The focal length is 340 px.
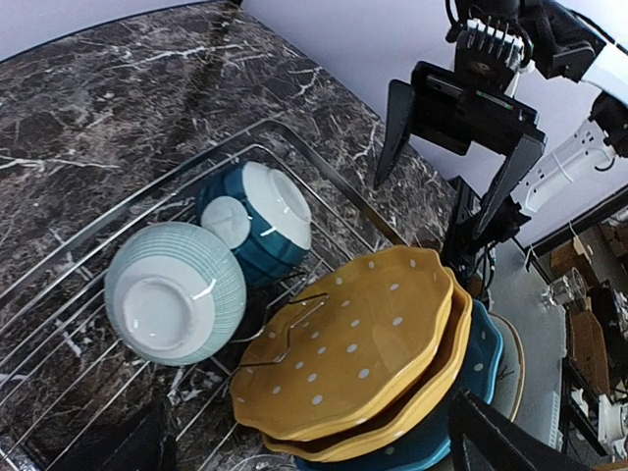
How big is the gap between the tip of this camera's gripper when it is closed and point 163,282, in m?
0.133

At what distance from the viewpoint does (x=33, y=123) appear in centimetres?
29.6

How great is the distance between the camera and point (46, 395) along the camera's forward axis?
0.201m

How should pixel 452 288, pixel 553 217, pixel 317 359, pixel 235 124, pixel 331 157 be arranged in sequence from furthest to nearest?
pixel 553 217
pixel 331 157
pixel 235 124
pixel 317 359
pixel 452 288

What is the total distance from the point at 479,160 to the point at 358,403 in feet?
2.338

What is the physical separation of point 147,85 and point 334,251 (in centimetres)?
35.1

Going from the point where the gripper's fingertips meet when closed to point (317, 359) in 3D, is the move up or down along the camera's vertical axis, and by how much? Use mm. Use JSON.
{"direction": "down", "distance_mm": 39}

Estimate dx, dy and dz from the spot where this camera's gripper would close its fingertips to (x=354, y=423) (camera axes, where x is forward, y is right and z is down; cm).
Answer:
(7.1, 2.4, 4.8)

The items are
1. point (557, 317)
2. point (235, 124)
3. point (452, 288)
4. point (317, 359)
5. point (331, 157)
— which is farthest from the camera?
point (557, 317)

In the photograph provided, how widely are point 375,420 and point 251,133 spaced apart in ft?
1.328

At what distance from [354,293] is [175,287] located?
16.2 centimetres

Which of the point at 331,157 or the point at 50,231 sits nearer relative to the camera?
the point at 50,231

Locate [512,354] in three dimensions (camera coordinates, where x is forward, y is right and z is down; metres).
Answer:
(0.207, 0.154, 0.088)

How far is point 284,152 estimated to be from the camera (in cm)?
47.7

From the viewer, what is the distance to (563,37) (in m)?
0.192

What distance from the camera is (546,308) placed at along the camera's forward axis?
712mm

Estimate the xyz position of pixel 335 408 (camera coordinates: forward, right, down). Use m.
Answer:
(0.181, 0.017, 0.102)

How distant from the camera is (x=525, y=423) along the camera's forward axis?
1.553 ft

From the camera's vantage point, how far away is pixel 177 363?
8.49 inches

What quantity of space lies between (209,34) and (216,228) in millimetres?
489

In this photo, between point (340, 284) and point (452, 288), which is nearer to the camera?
point (452, 288)

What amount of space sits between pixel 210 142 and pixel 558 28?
41.4cm

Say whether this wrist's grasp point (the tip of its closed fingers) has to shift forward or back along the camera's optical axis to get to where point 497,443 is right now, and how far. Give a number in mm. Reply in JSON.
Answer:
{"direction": "back", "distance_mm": 33}

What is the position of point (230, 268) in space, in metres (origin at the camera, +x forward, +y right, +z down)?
(0.233, -0.053, 0.022)

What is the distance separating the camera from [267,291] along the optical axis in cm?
35.9

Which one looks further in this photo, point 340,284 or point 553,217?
point 553,217

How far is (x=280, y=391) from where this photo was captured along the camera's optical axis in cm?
23.6
